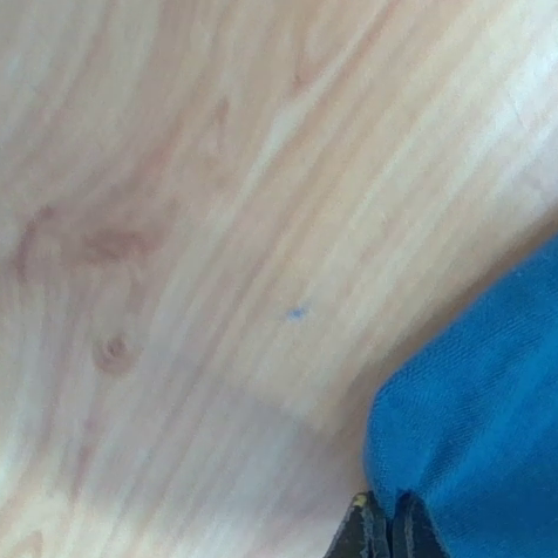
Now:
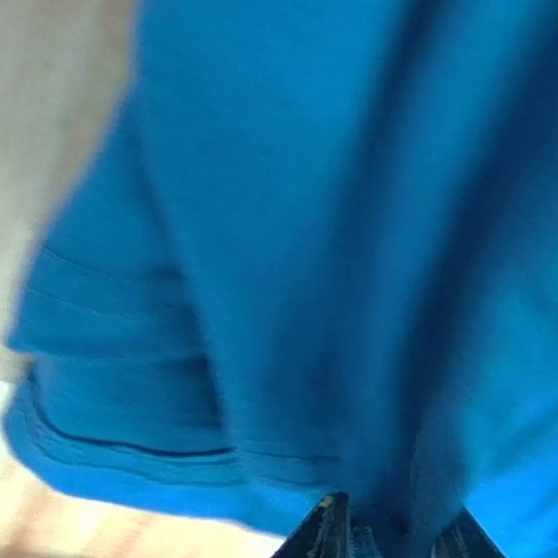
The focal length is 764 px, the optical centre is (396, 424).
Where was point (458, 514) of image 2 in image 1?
on the gripper
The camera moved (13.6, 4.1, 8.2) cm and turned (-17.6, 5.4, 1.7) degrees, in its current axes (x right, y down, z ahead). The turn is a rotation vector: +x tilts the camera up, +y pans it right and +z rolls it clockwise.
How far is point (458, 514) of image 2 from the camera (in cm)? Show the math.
Match in image 1: it moves with the camera, so can't triangulate
Depth ≈ 13.3 cm
